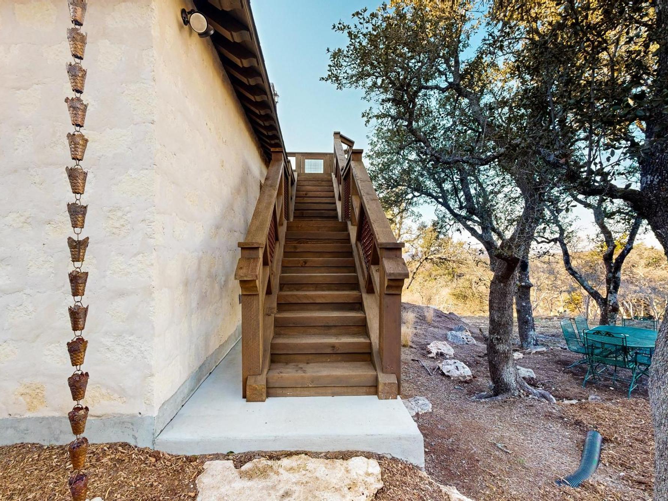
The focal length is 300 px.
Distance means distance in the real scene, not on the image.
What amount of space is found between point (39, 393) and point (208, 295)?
1361mm

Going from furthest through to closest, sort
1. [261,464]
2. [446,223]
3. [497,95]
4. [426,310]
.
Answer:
[426,310] → [446,223] → [497,95] → [261,464]

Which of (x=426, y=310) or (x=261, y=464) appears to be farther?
(x=426, y=310)

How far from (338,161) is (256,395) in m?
5.23

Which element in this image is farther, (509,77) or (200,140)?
(509,77)

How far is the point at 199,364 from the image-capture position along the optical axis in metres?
2.67

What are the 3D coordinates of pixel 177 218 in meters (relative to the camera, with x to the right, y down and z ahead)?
(-1.20, -0.25, 2.25)

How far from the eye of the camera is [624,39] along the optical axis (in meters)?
3.03

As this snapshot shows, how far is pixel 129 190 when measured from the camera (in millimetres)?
1896

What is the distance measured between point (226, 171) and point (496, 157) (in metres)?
3.41

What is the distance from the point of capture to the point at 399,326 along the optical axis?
8.21ft

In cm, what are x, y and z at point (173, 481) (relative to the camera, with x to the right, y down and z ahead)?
(-90, 129, 165)

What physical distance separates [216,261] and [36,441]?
188 cm

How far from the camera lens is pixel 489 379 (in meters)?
6.18

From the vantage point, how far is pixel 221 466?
1.77 meters

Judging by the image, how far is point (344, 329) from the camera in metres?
3.06

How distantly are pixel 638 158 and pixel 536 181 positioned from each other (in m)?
1.22

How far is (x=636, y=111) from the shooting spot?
2.46 meters

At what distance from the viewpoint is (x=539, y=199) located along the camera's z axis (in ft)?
13.9

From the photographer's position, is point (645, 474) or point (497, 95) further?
point (497, 95)

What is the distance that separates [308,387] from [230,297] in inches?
71.9

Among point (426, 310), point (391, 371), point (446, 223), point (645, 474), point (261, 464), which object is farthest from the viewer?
point (426, 310)

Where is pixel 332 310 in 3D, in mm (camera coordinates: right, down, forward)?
(-23, 663, 3354)
